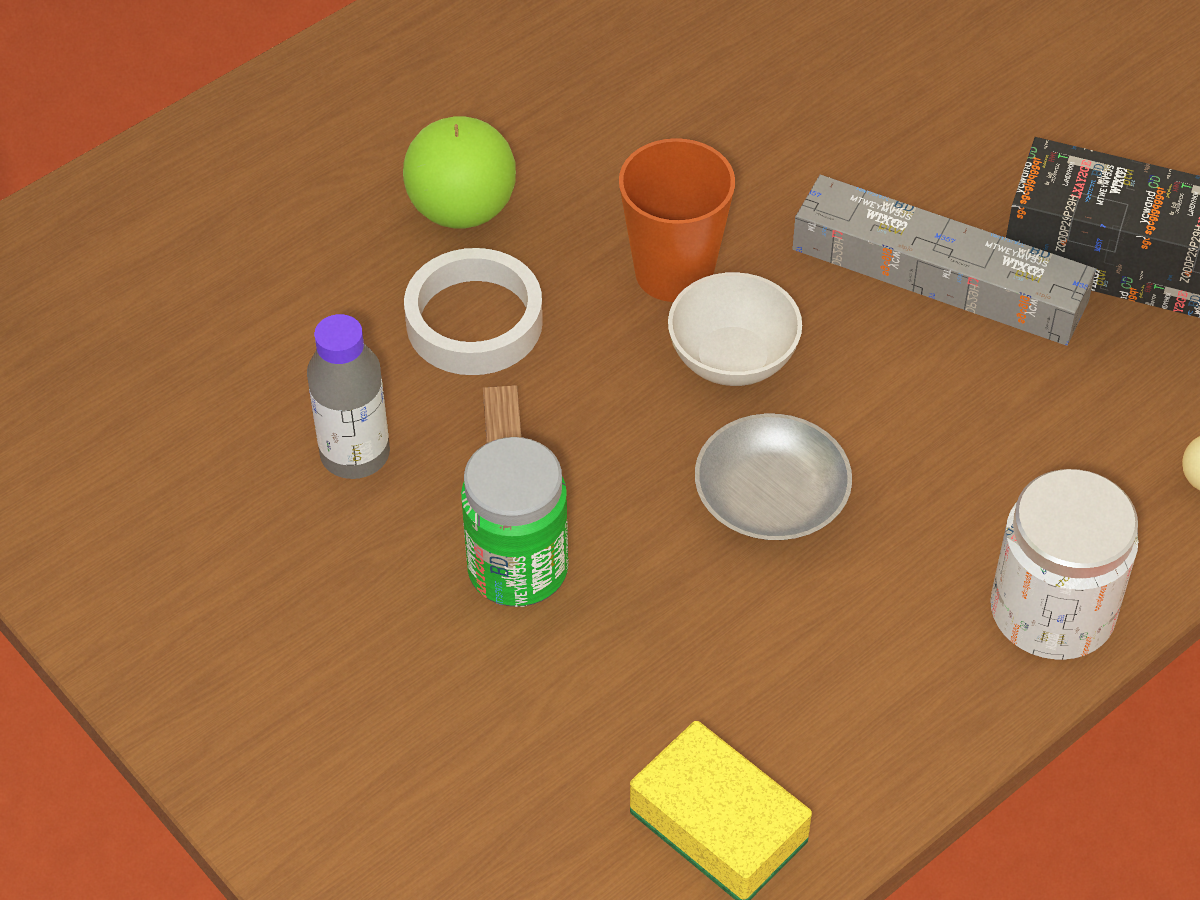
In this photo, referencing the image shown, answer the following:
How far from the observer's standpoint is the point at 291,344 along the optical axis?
1705 mm

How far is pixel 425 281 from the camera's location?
170.9 cm

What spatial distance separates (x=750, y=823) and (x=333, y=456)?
0.385 metres

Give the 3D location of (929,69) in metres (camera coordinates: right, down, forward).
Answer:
(0.250, -0.288, 1.865)

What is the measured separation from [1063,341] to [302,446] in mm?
526

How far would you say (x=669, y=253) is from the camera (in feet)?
5.498

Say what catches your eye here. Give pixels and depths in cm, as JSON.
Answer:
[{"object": "block", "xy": [501, 412], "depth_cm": 163.3}, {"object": "sponge", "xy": [720, 812], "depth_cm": 144.1}]

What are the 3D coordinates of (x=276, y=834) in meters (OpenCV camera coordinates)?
(-0.194, 0.230, 1.476)

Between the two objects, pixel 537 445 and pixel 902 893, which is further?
pixel 902 893

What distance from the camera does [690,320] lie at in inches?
66.77

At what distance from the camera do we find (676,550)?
5.246 ft

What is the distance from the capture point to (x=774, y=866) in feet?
4.741

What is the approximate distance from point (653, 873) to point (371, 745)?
0.193m

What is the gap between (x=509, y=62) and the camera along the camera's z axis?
187.2cm

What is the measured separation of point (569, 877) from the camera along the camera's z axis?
1457 mm

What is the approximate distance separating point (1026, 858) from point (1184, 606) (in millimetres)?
979

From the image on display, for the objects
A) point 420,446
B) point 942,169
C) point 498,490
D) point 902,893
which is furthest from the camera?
point 902,893
